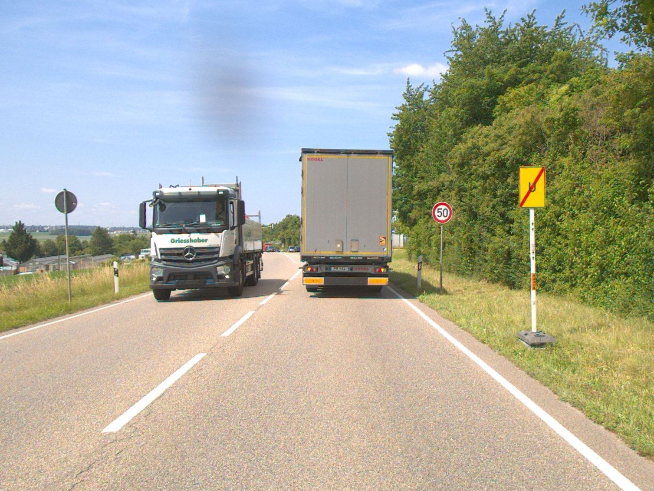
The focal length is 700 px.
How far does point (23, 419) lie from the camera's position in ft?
21.4

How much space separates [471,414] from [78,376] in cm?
484

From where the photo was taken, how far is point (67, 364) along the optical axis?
9.49m

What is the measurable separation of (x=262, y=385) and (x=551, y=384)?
3.18 metres

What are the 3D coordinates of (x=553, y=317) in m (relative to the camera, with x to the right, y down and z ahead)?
(4.20, 1.28, 12.81)

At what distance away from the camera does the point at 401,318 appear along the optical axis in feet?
46.9

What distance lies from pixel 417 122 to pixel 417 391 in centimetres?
4089

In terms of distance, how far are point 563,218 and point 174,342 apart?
34.8 ft

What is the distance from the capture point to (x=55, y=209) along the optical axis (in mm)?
19613

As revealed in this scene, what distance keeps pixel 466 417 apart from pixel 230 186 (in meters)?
17.3

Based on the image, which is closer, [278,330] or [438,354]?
[438,354]

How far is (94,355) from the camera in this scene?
10.3 meters

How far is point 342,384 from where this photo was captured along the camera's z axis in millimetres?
7761

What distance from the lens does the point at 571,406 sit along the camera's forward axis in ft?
21.9

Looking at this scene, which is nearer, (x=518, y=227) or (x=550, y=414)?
(x=550, y=414)

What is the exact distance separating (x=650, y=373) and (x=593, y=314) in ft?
14.7

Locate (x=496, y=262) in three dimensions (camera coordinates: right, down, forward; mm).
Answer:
(5642, 540, 23138)

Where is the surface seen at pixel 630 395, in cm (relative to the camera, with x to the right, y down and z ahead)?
(293, 138, 666)

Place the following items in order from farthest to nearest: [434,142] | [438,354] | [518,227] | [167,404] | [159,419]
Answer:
1. [434,142]
2. [518,227]
3. [438,354]
4. [167,404]
5. [159,419]

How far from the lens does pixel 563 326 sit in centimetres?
1169

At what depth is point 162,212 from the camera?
68.7 ft

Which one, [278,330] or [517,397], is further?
[278,330]

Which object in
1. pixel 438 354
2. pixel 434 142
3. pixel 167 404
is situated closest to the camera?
pixel 167 404
